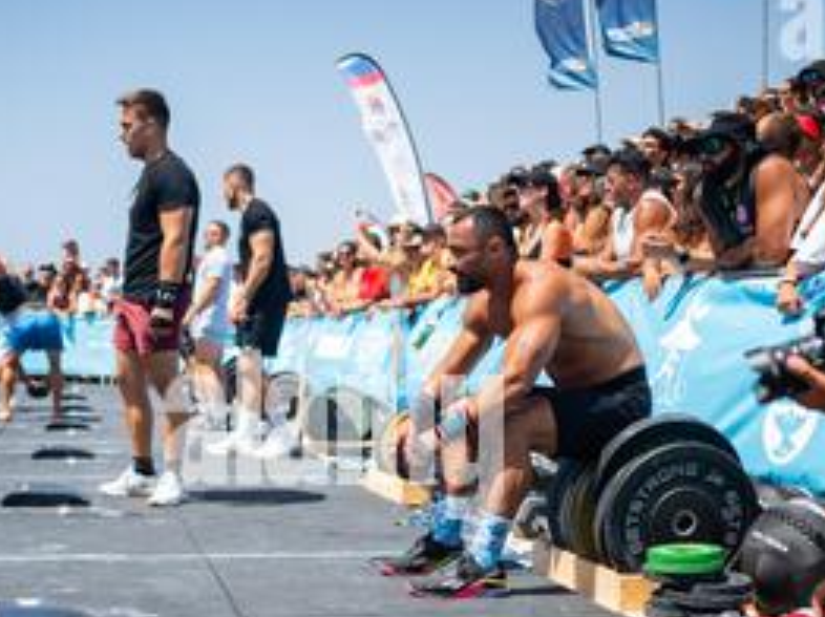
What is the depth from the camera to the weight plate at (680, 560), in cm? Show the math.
Edge pixels: (643, 561), (728, 560)
Physical span across the view ≈ 33.3 cm
Span in the image = √((728 − 643)² + (561 − 560)²) = 85 px
Focal length ≈ 1300 px
Depth = focal length × physical span / span in the image = 1300 × 33.3 / 85 = 509.3 cm
